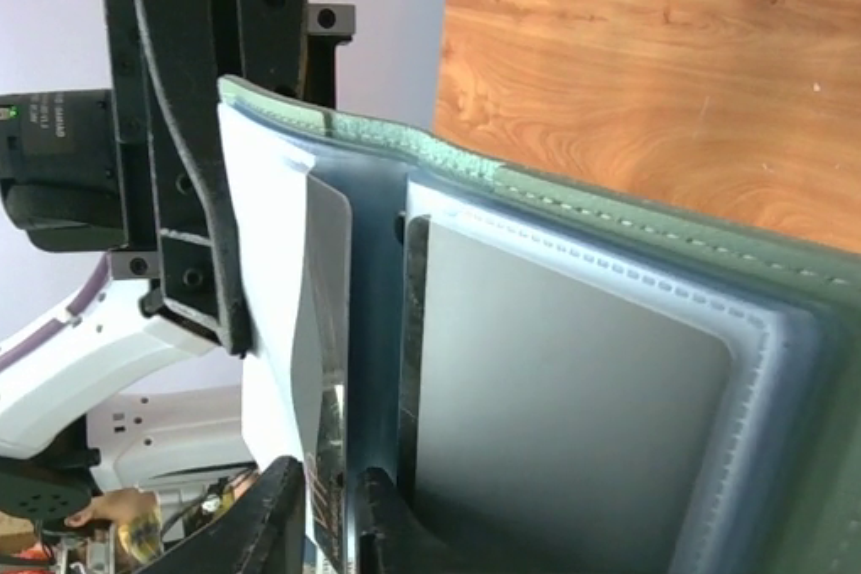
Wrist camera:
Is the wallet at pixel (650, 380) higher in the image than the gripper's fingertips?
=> Yes
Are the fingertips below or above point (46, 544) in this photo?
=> Above
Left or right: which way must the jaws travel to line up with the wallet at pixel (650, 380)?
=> Right
